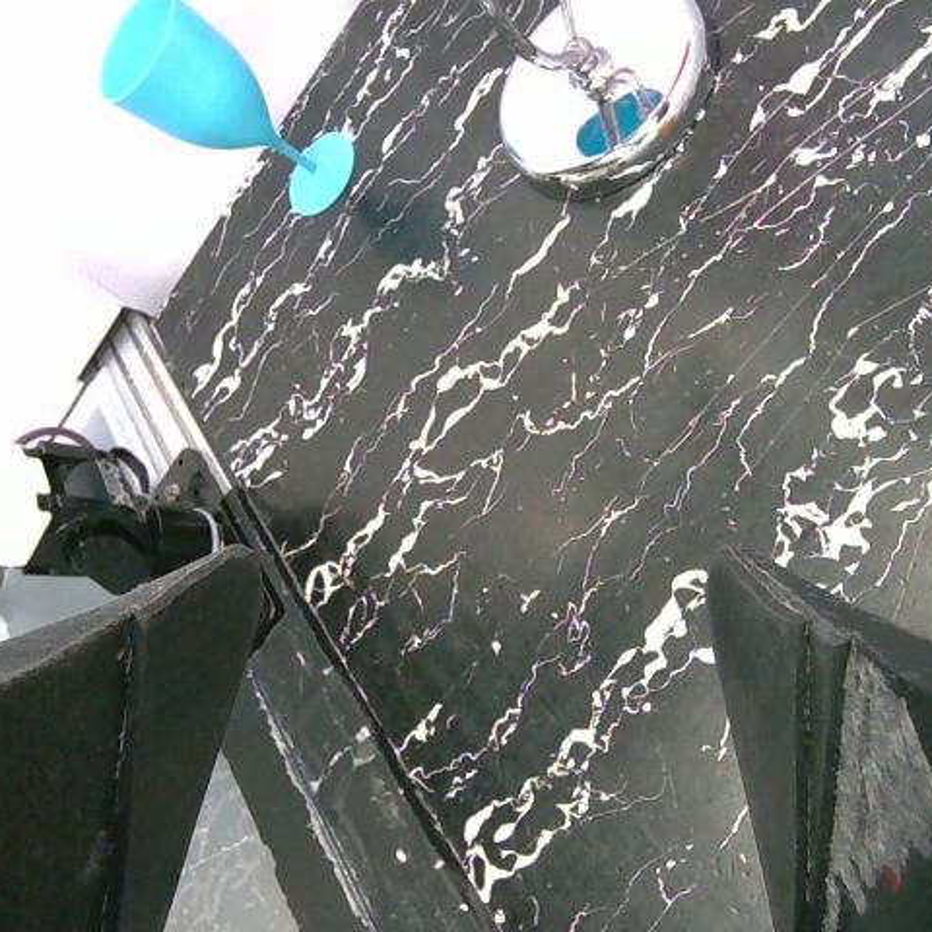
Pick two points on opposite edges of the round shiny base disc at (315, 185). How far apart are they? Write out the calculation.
Actual size: about 7.5 cm
Opposite edges: (300, 214), (344, 134)
Size in pixels = sqrt((344 - 300)^2 + (214 - 134)^2) = 91 px
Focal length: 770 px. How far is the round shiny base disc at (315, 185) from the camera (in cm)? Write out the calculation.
Distance from the camera = focal length * actual size / size in pixels = 770 * 7.5 / 91 = 63.5 cm
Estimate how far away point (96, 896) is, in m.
0.089
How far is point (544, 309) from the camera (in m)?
0.478
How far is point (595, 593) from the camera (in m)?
0.417
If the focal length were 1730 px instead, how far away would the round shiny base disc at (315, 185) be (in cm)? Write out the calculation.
Distance from the camera = focal length * actual size / size in pixels = 1730 * 7.5 / 91 = 142.6 cm
